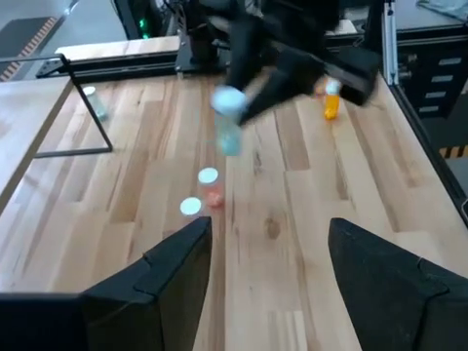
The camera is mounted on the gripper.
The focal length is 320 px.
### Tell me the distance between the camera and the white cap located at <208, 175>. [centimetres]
~41.8 centimeters

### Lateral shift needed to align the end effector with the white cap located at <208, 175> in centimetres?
6.4 centimeters to the left

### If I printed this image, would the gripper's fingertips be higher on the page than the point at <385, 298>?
yes

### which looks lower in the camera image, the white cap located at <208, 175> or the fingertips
the fingertips

